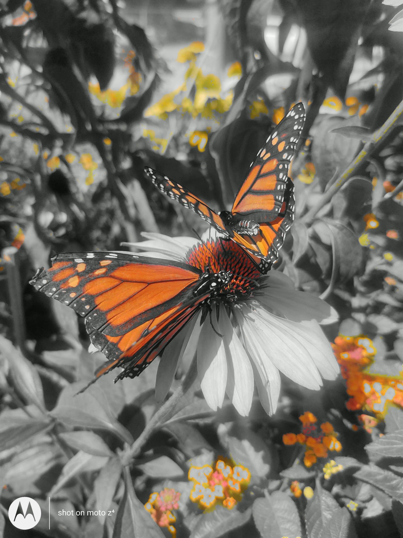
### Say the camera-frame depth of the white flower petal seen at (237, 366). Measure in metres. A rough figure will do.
Approx. 0.17 metres

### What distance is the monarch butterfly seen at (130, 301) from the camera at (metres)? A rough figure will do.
Approx. 0.16 metres

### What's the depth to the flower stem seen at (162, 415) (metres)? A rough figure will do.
Approx. 0.17 metres

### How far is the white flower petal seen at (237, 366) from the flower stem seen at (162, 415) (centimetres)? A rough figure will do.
Approx. 3 centimetres

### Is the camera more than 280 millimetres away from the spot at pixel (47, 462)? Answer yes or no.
No

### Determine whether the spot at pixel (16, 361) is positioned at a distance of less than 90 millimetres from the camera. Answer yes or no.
No

